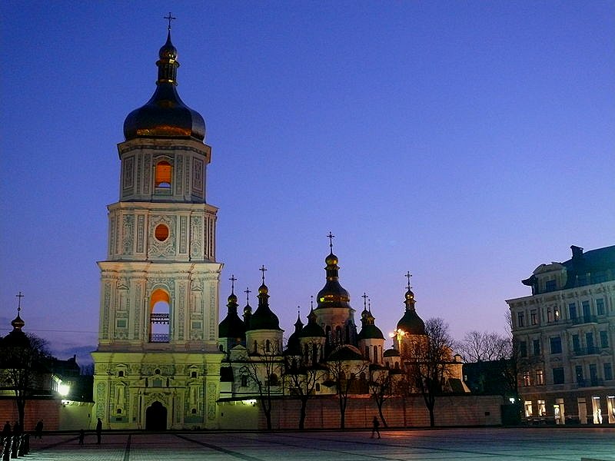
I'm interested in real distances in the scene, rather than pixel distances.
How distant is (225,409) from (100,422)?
21445mm

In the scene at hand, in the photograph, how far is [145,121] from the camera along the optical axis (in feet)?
215

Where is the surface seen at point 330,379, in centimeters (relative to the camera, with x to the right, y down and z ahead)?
(209, 1380, 7512)

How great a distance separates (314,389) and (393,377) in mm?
11971

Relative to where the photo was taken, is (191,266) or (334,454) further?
(191,266)

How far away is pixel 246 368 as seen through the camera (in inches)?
2953

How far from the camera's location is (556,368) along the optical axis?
64750mm

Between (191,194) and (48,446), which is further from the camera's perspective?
(191,194)

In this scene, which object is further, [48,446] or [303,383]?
[303,383]

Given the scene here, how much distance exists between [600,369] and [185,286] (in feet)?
105

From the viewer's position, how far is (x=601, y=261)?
216ft

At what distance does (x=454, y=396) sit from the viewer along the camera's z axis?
62.4m

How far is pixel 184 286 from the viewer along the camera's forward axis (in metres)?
62.8

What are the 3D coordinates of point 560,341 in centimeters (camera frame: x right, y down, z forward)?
(2014, 883, 6469)

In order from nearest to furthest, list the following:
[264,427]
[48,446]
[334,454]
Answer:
[334,454]
[48,446]
[264,427]

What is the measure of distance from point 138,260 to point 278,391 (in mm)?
19392

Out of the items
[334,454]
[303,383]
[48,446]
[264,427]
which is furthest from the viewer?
[303,383]

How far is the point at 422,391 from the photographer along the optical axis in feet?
207

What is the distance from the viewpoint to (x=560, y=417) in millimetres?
62656

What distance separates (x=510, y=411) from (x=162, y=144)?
34.0 metres

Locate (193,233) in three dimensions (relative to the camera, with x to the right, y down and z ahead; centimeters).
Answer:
(-895, 21, 6381)

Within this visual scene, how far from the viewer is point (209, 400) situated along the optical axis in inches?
2397

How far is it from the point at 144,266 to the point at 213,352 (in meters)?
8.41
